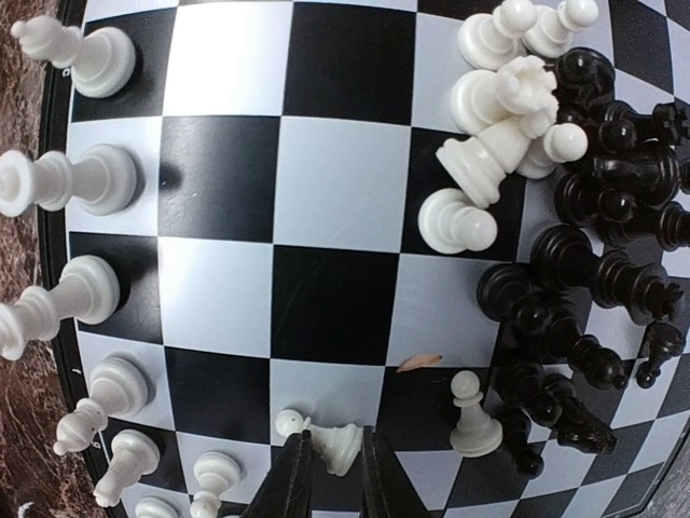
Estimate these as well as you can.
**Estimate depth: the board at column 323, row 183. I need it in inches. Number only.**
3.4

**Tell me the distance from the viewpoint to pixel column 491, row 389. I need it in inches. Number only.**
3.9

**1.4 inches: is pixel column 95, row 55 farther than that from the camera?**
yes

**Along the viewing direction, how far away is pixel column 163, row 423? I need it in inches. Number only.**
4.0

